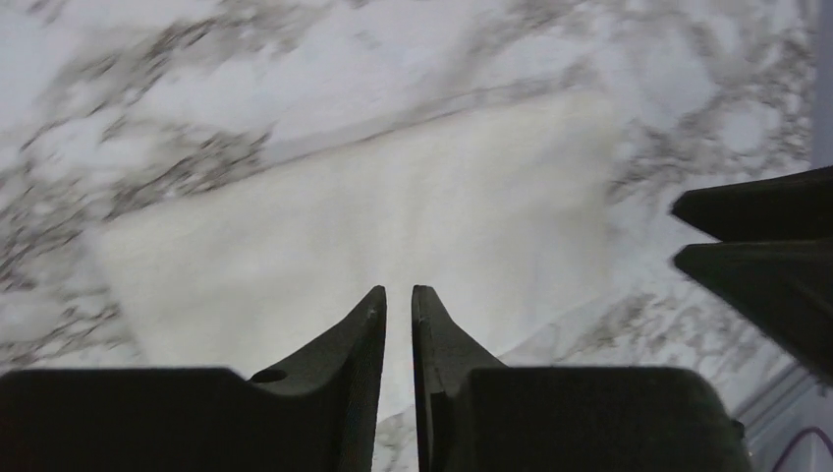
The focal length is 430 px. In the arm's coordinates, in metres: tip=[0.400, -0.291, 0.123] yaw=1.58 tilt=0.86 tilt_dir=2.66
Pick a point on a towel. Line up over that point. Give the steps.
Towel: pixel (452, 206)
Spot straight below the gripper: (316, 251)
Gap right in the picture ≈ 0.088 m
Gap up in the picture ≈ 0.022 m
Picture right, in the arm's axes = (cos(yaw), sin(yaw)) = (cos(1.58), sin(1.58)) = (-0.009, 1.000)
Picture up, in the arm's axes = (-sin(yaw), cos(yaw)) = (-1.000, -0.009)
Move = gap right * picture right + gap up * picture up = 0.088 * (-0.009, 1.000) + 0.022 * (-1.000, -0.009) = (-0.023, 0.088) m
New position = tip + move = (0.400, -0.291) + (-0.023, 0.088) = (0.377, -0.203) m
Length of the move = sqrt((-0.023)^2 + 0.088^2) = 0.091 m
Lined up already (within 0.02 m)? 0.091 >= 0.02, so no
